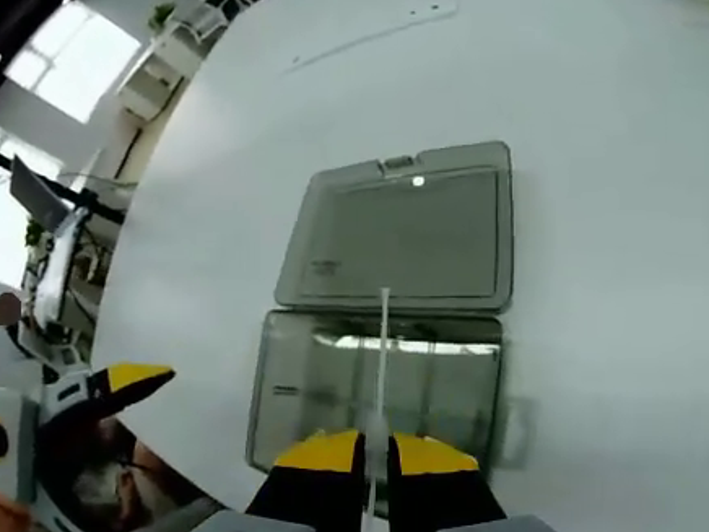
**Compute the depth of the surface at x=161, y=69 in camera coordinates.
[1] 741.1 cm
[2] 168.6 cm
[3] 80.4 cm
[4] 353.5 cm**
4

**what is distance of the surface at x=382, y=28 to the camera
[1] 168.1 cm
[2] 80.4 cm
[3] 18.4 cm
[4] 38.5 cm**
4

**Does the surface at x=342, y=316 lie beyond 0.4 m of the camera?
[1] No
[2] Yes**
1

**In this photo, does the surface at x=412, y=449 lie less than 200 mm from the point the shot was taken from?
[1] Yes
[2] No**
1

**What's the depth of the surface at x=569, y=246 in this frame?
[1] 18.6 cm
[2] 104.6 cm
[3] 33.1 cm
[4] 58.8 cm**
1

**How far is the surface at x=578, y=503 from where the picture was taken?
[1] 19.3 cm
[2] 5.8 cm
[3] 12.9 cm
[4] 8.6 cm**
3

